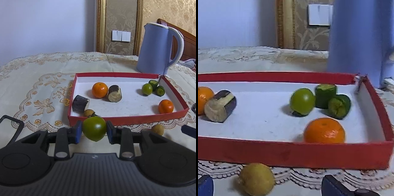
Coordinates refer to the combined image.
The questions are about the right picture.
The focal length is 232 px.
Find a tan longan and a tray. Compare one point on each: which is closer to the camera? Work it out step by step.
Tan longan: at (257, 179), depth ≈ 18.5 cm
Tray: at (258, 154), depth ≈ 22.0 cm
Comparison: 18.5 < 22.0
Answer: tan longan
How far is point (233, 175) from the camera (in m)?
0.22
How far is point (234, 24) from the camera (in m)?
0.97
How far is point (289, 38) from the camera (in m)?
0.90
